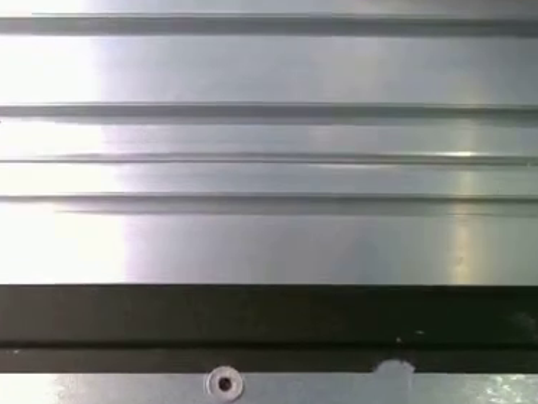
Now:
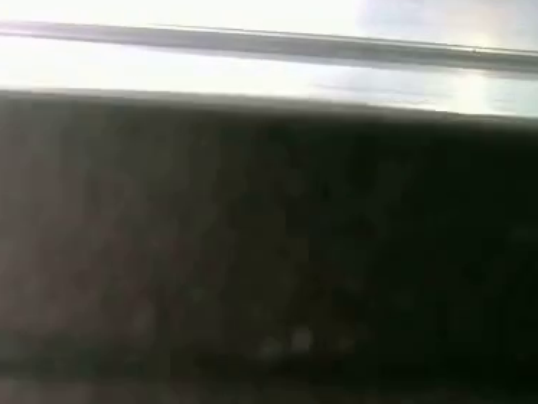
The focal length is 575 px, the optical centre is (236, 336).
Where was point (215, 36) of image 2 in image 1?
[395, 112]
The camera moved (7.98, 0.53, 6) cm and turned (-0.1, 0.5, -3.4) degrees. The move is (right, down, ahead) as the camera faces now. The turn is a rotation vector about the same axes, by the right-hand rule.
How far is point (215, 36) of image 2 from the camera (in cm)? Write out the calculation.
Match in image 1: (395, 112)
Lens distortion: small
Corrected for the turn = (395, 112) rotated by (0.1, -0.5, 3.4) degrees = (403, 121)
Disparity in x = 403 - 215 = 188 px
Pixels from centre = 403 - 236 = 167 px
Depth = (focal length * move right - pixels from centre * move ahead) / disparity = (575 * 7.98 - 167 * 6) / 188 = (4588.5 - 1002) / 188 = 3586.5 / 188 = 19.1 cm
